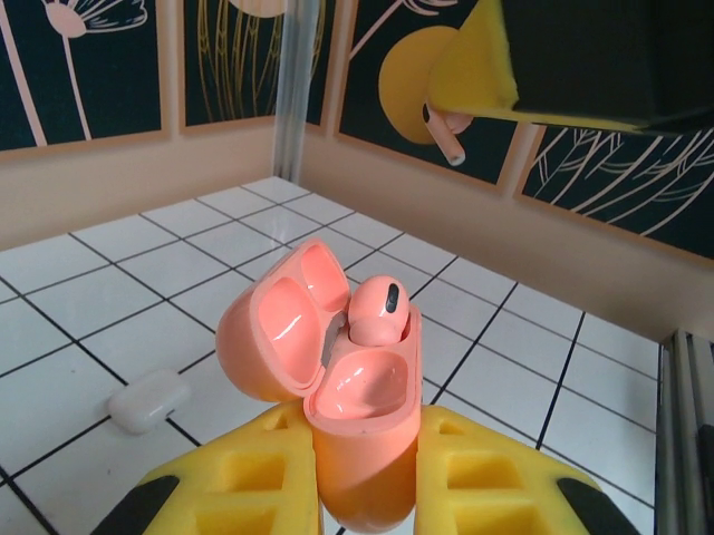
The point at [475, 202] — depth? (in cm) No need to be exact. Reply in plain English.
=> The distance from the camera to the point at [475, 202] is 73 cm.
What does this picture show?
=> Yellow gripper fingers hold an open pink earbud case with one earbud in it, while another yellow gripper at the upper right holds a second pink earbud.
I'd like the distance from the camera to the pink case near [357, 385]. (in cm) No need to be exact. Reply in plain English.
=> Measured from the camera, the pink case near [357, 385] is 9 cm away.
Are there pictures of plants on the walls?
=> Yes, there are dark panels with plant designs on the walls.
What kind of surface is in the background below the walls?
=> It is a white surface with a grid of dark lines, like tiles.
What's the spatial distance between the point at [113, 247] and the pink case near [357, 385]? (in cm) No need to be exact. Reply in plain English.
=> The point at [113, 247] and the pink case near [357, 385] are 57 cm apart.
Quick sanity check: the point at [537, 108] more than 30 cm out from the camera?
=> no
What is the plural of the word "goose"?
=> Geese
